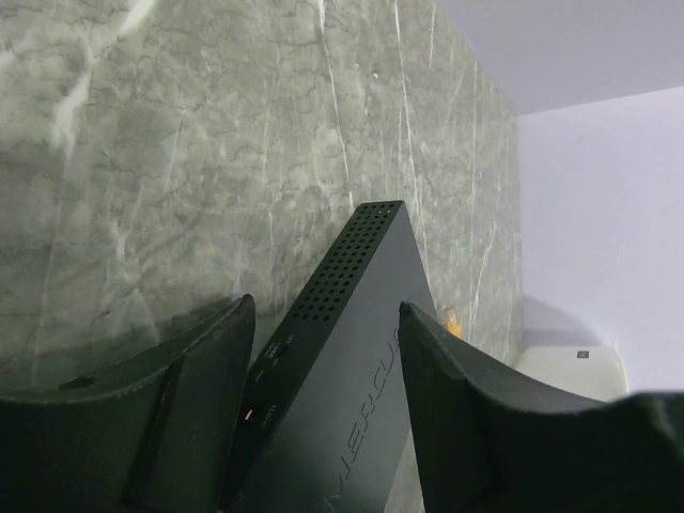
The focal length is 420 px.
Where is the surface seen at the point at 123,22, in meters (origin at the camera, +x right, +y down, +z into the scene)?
(-0.060, -0.065, 0.114)

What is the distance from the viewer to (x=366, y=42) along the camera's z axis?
9.46 inches

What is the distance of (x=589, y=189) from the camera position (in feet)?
2.421

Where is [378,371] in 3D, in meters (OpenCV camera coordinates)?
(0.017, 0.051, 0.189)

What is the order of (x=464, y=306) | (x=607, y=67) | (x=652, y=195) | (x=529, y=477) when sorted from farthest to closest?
(x=652, y=195) > (x=607, y=67) > (x=464, y=306) > (x=529, y=477)

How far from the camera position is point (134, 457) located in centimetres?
6.7

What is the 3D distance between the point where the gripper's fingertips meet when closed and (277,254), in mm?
35

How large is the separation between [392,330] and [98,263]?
0.445 feet

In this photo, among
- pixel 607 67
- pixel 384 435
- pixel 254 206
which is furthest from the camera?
pixel 607 67

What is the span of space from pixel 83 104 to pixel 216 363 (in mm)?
74

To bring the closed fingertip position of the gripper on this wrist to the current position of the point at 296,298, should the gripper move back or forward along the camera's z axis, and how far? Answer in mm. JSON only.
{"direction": "forward", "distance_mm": 31}

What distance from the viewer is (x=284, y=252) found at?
0.572 ft

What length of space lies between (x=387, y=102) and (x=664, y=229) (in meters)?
0.665

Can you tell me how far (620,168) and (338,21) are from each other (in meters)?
0.694

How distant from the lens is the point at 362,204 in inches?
8.98

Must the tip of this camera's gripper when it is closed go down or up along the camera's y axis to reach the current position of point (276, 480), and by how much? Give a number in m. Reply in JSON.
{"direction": "down", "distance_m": 0.050}

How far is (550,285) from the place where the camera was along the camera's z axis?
783mm

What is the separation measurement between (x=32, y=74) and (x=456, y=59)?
394 mm

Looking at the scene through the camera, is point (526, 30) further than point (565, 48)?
No

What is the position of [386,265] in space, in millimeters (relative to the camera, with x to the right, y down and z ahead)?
(22, 3, 202)

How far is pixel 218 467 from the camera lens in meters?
0.111

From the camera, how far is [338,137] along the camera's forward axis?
8.37 inches

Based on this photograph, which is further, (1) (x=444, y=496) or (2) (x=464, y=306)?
(2) (x=464, y=306)

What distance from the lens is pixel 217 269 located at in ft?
0.468

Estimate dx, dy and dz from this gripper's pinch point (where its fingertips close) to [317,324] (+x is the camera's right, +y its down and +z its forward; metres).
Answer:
(-0.003, 0.008, 0.014)

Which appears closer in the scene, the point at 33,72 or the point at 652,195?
the point at 33,72

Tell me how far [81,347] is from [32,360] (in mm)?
11
